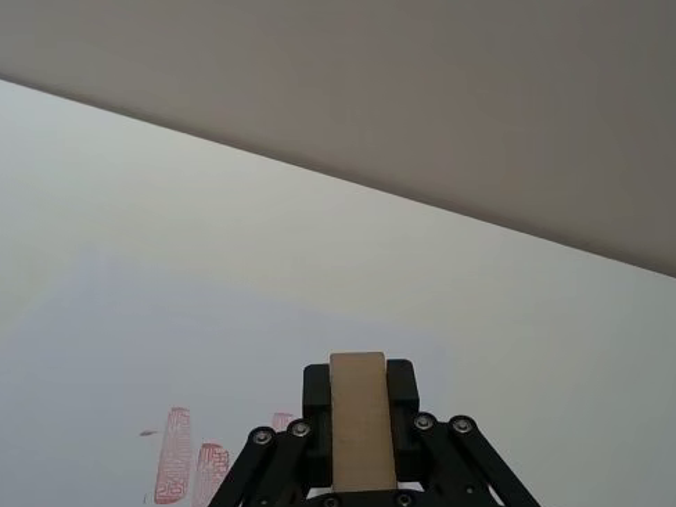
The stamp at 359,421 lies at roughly 5.9 inches from the camera.
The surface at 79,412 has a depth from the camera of 9.6 inches.
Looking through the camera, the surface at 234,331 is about 11.2 inches away.
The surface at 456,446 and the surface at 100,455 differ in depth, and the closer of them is the surface at 456,446.
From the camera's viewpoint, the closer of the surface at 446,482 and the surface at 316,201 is the surface at 446,482.
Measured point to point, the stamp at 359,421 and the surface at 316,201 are 9.5 inches apart.
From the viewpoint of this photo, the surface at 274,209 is 14.3 inches away.
